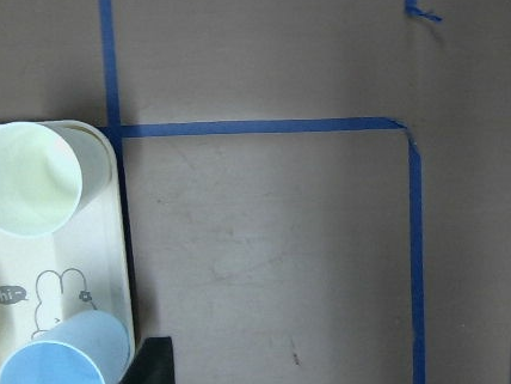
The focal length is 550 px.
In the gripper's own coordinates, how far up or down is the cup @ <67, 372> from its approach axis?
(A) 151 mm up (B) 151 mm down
B
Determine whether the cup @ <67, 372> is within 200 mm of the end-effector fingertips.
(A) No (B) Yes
A
